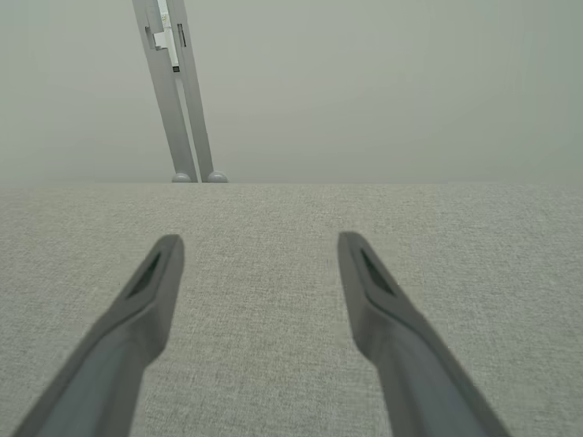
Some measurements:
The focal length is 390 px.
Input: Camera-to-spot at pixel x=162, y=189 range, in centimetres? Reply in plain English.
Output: I'd estimate 41.0cm.
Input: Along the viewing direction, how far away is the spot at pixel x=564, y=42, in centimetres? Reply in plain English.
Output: Somewhere near 56.5cm.
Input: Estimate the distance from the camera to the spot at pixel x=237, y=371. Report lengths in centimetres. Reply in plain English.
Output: 20.8cm.
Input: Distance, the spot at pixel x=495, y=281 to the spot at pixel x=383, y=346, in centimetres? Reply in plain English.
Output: They're about 21.5cm apart.
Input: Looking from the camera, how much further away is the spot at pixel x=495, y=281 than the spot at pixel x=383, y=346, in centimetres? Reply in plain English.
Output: It's 18.3cm farther away.
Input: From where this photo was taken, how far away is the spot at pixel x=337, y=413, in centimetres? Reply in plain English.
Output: That's 19.0cm.
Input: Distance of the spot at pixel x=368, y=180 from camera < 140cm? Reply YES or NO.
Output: YES
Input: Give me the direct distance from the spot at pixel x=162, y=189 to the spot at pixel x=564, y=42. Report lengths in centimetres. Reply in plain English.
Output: Somewhere around 57.7cm.
